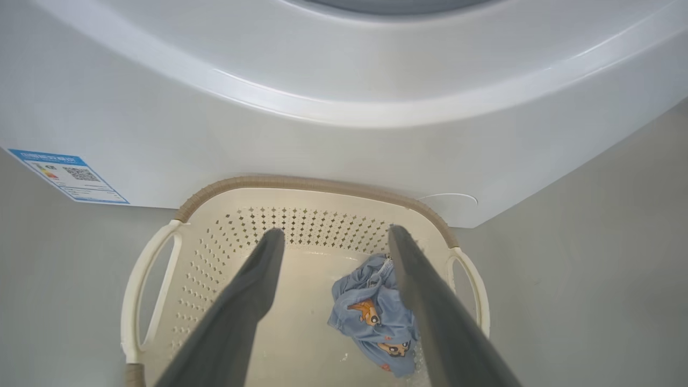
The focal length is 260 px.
Input: distance from camera to the clothes located at <365, 301>?
Output: 27.6 centimeters
Input: distance from camera to the spot at pixel <430, 147>?
Output: 24.2 centimeters
Input: distance from camera to the basket located at <301, 182>?
Output: 27.8 centimeters
Input: distance from camera to the spot at pixel <486, 200>?
Output: 34.6 centimeters
